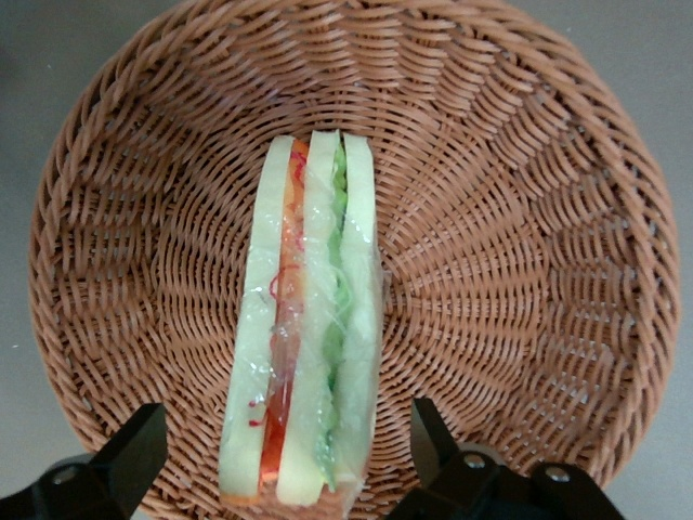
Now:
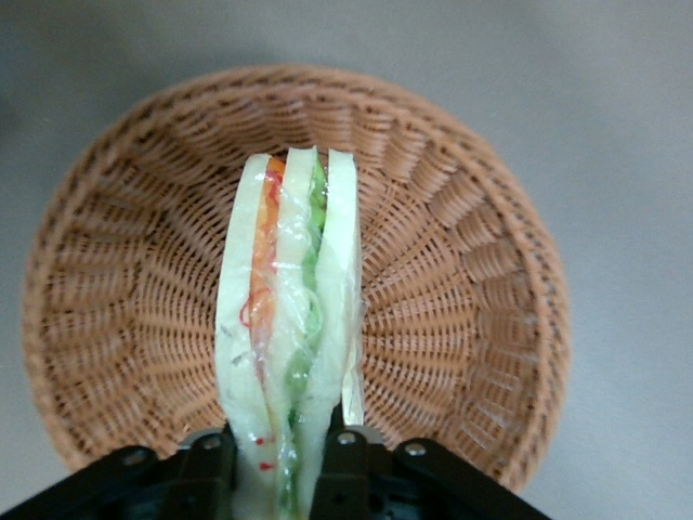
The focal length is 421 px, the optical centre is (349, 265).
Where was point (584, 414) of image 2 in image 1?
[676, 389]
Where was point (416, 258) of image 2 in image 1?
[477, 207]
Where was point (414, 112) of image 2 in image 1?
[482, 12]
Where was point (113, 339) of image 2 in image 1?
[133, 312]
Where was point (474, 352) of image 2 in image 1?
[546, 318]
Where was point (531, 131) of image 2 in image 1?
[617, 47]
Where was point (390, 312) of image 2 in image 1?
[447, 272]
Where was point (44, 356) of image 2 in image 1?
[58, 330]
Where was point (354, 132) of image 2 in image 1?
[404, 52]
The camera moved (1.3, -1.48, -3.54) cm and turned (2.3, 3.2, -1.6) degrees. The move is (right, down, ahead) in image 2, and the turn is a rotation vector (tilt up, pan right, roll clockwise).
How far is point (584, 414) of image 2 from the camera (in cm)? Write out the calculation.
In image 1: (676, 389)
Lens distortion: small
With the camera's turn undone = (676, 389) rotated by (-2.3, -3.2, 1.6) degrees = (640, 411)
Disparity in x = 640 - 584 = 56 px
Pixels from centre = 640 - 349 = 291 px
Depth = (focal length · move right - pixels from centre · move ahead) / disparity = (421 · 1.3 - 291 · (-3.54)) / 56 = (547.3 - (-1030.14)) / 56 = 1577.44 / 56 = 28.2 cm
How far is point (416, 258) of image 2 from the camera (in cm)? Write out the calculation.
In image 1: (477, 207)
Lens distortion: small
With the camera's turn undone = (477, 207) rotated by (-2.3, -3.2, 1.6) degrees = (452, 228)
Disparity in x = 452 - 416 = 36 px
Pixels from centre = 452 - 349 = 103 px
Depth = (focal length · move right - pixels from centre · move ahead) / disparity = (421 · 1.3 - 103 · (-3.54)) / 36 = (547.3 - (-364.62)) / 36 = 911.92 / 36 = 25.3 cm
